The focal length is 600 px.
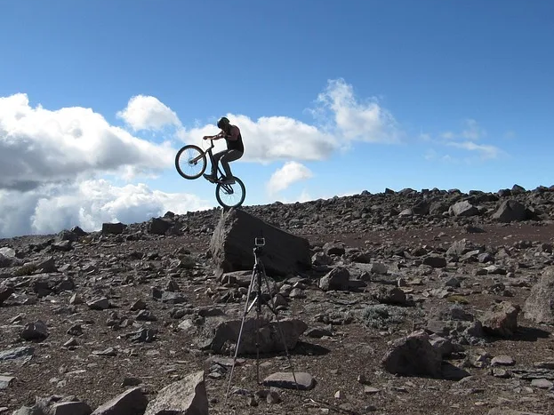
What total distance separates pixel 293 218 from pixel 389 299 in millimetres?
21049

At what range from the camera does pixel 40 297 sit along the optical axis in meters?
13.7

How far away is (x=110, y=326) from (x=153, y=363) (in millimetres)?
2360

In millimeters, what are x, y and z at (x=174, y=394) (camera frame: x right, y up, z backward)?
(-1079, -1958, -6295)

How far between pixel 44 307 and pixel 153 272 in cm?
418

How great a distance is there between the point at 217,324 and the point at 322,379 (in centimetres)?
222

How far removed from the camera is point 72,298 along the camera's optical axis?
12783 mm

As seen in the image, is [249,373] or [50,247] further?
[50,247]

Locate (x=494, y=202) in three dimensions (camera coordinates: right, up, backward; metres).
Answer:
(11.20, 0.29, -31.48)

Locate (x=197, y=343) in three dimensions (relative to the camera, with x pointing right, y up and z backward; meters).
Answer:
(-1.28, -2.18, -9.60)

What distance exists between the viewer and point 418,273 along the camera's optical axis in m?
15.7

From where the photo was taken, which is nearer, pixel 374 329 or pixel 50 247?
pixel 374 329

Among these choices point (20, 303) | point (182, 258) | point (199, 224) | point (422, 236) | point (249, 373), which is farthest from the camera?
point (199, 224)

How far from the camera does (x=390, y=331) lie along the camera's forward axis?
33.6 ft

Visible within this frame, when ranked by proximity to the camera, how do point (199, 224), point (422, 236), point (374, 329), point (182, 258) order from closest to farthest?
point (374, 329), point (182, 258), point (422, 236), point (199, 224)

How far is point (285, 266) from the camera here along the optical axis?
15207 mm

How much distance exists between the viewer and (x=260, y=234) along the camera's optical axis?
605 inches

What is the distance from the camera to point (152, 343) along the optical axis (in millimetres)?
9827

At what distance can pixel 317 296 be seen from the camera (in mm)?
12907

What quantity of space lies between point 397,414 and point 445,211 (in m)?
23.8

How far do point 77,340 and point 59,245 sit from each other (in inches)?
607

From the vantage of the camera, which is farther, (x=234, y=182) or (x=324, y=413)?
(x=234, y=182)

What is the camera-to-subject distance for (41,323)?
10343 mm
